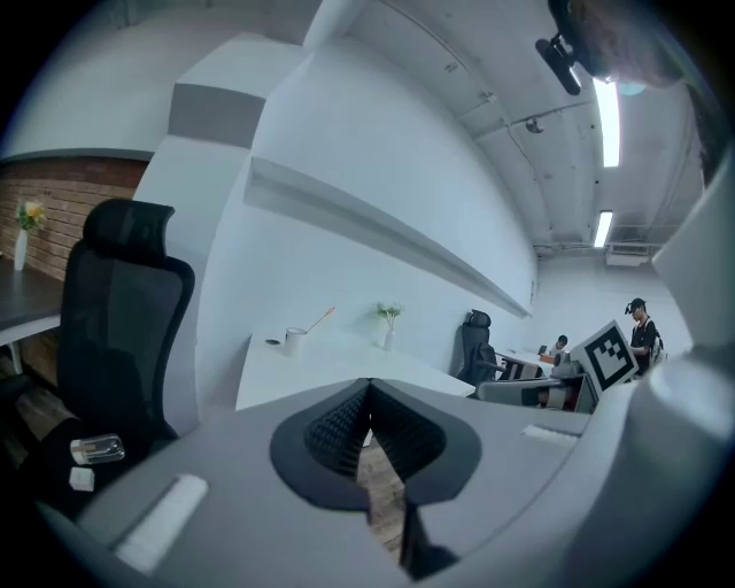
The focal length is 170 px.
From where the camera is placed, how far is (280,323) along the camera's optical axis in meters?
0.76

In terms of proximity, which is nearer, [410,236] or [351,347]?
[351,347]

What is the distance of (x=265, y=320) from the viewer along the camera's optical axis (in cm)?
72.2

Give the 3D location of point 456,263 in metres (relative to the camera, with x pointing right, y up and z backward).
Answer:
(0.764, 0.253, -1.383)

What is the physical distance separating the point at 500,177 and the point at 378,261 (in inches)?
103.03

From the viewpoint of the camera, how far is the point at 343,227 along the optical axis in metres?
0.90

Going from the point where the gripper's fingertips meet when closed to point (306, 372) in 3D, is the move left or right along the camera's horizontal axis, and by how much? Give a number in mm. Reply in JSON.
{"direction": "left", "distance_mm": 199}

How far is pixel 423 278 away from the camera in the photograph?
1.24m

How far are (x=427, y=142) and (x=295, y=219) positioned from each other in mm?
1153

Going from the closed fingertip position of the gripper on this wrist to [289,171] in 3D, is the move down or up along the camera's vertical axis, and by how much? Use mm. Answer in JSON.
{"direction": "up", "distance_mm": 568}

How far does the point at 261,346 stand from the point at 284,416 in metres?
0.66

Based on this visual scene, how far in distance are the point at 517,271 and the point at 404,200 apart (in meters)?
2.54

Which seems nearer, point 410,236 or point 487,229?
point 410,236

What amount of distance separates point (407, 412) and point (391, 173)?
107.4 cm

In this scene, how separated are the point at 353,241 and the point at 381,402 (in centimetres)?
91.7

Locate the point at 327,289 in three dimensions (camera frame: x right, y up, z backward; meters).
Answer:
(-0.204, 0.015, -0.874)

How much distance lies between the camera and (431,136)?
41.65 inches

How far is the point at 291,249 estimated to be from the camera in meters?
0.77

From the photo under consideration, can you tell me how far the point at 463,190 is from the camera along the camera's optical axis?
4.202 feet

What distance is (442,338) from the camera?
141.0cm

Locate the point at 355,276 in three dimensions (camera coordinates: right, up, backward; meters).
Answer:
(-0.068, 0.093, -0.952)

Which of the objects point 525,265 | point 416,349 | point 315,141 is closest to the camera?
point 315,141

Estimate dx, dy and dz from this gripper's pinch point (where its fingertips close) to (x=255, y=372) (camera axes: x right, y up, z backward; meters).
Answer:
(-0.315, -0.166, -0.292)

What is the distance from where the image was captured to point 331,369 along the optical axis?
0.57 meters

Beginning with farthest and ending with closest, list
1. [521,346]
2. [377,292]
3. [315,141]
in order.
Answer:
[521,346], [377,292], [315,141]

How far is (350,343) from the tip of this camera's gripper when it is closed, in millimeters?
869
